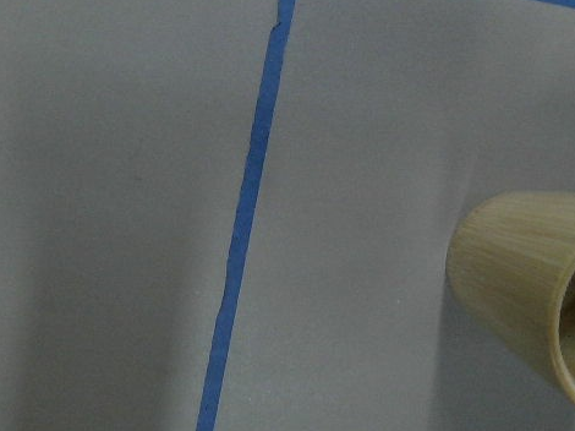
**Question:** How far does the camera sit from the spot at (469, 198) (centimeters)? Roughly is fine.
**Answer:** 31 cm

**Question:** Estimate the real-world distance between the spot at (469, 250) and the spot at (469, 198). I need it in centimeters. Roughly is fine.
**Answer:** 4 cm

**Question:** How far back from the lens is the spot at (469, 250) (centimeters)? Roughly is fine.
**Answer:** 28 cm

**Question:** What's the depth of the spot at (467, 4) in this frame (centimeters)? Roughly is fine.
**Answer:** 30 cm

